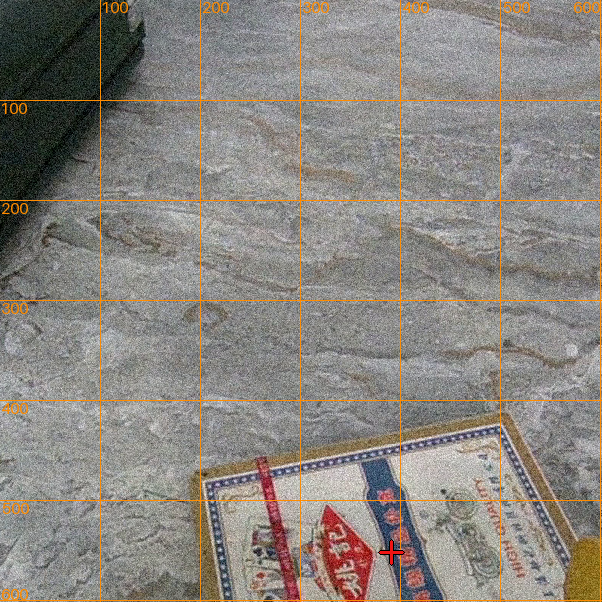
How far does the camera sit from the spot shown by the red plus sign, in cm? 13.7 cm
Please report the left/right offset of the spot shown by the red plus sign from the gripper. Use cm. right: 2.7 cm
